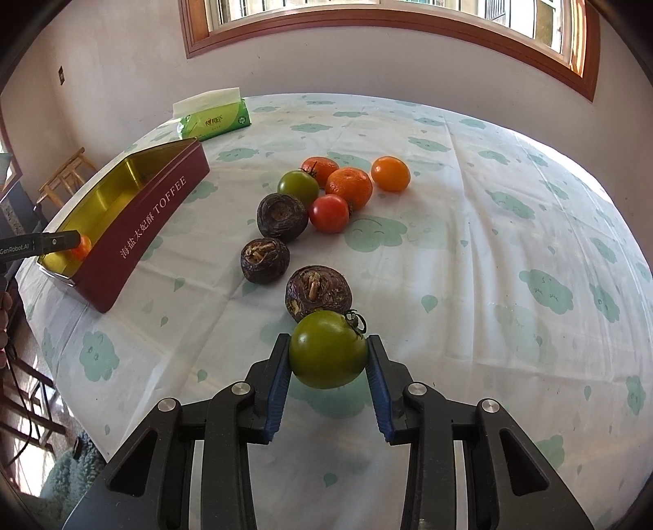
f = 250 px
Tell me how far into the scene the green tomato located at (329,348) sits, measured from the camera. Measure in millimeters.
96 millimeters.
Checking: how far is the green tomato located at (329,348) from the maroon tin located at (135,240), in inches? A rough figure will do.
9 inches.
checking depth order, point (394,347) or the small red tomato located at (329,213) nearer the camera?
Point (394,347).
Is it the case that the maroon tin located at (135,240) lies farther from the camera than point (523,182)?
Nope.
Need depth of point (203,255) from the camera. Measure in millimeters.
197 millimeters.
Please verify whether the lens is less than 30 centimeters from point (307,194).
Yep.
